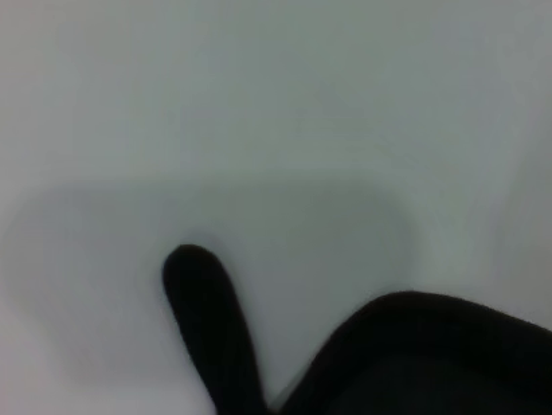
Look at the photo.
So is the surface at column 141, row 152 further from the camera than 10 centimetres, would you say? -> Yes
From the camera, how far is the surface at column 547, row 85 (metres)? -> Roughly 0.225 metres from the viewpoint.
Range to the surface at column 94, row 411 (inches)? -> Depth: 8.1 inches.
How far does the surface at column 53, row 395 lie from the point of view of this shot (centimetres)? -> 20.6 centimetres or so.
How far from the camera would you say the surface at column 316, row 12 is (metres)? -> About 0.231 metres from the camera.
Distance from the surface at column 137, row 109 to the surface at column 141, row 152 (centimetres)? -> About 1.3 centimetres apart.
